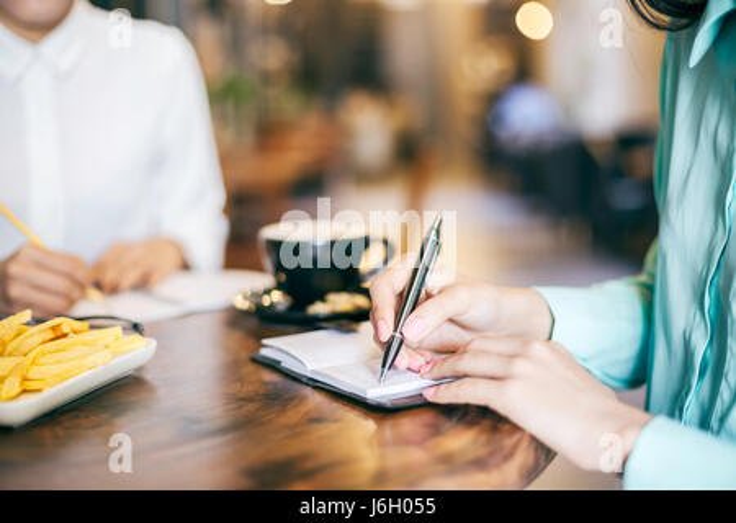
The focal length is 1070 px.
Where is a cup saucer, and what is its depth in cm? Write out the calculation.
Location: (291, 314)
Opposite edges: (233, 303), (368, 314)
Size in pixels = √((368 − 233)² + (314 − 303)²) = 135 px
Physical size ≈ 13.3 cm
Depth = focal length × physical size ÷ size in pixels = 1070 × 13.3 ÷ 135 = 105.4 cm
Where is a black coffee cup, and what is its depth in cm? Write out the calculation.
Location: (318, 257)
Opposite edges: (262, 257), (391, 257)
Size in pixels = 391 − 262 = 129 px
Physical size ≈ 12.5 cm
Depth = focal length × physical size ÷ size in pixels = 1070 × 12.5 ÷ 129 = 103.7 cm
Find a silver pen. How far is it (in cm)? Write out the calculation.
Location: (412, 295)
Opposite edges: (380, 381), (440, 214)
Size in pixels = √((440 − 380)² + (381 − 214)²) = 177 px
Physical size ≈ 13.5 cm
Depth = focal length × physical size ÷ size in pixels = 1070 × 13.5 ÷ 177 = 81.6 cm
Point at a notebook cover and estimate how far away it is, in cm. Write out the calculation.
Location: (345, 393)
Opposite edges: (251, 358), (426, 404)
Size in pixels = √((426 − 251)² + (404 − 358)²) = 181 px
Physical size ≈ 13.2 cm
Depth = focal length × physical size ÷ size in pixels = 1070 × 13.2 ÷ 181 = 78.0 cm
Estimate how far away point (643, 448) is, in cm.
73.1
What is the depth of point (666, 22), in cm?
86.4
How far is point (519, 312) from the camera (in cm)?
90.3
